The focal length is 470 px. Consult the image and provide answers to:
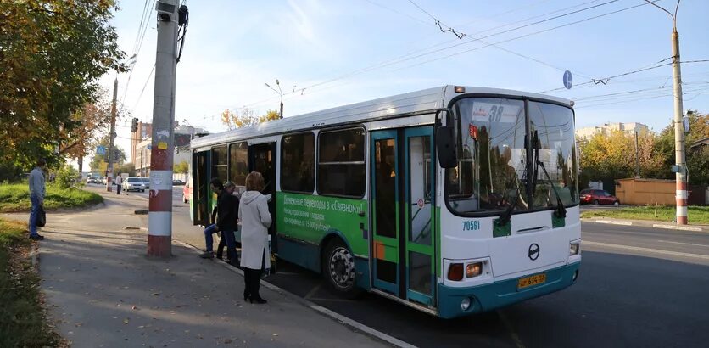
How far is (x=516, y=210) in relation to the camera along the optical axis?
5.24 metres

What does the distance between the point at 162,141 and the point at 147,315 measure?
166 inches

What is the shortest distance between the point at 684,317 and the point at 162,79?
30.0 ft

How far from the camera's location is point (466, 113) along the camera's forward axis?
5.08 m

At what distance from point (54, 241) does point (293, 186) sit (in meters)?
6.20

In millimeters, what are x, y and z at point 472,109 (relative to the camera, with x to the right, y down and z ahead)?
(1289, -707, 5113)

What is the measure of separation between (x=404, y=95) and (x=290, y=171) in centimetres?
294

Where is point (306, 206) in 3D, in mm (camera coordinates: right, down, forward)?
(-756, 515, 7402)

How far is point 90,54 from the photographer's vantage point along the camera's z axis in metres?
11.9

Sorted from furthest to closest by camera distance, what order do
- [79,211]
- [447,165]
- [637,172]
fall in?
1. [637,172]
2. [79,211]
3. [447,165]

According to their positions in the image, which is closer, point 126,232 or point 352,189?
point 352,189

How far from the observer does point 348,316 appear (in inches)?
240

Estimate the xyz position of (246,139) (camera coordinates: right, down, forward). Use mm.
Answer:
(-2145, -681, 9312)

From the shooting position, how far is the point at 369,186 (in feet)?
19.9

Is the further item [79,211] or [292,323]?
[79,211]

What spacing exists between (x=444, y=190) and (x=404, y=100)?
1294 mm

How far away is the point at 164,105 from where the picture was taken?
8914mm

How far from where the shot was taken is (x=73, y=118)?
690 inches

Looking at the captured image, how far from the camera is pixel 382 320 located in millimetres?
5914

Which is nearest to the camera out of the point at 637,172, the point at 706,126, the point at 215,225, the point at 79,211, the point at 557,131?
the point at 557,131

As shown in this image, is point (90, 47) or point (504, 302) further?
point (90, 47)

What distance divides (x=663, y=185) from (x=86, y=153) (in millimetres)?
46842

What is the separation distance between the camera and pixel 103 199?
90.5 ft
